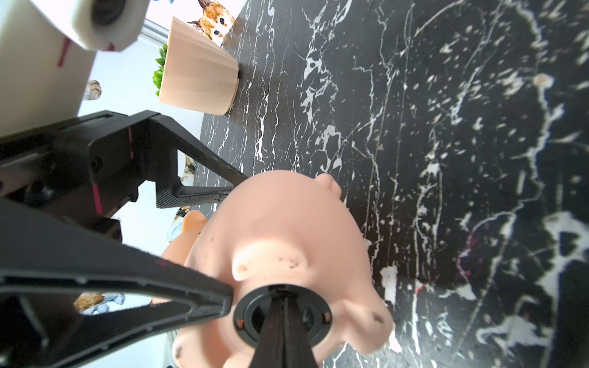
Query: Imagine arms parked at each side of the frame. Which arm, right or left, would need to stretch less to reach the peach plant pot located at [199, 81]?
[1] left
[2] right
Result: 1
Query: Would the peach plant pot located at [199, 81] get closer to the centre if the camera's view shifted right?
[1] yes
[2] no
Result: 2
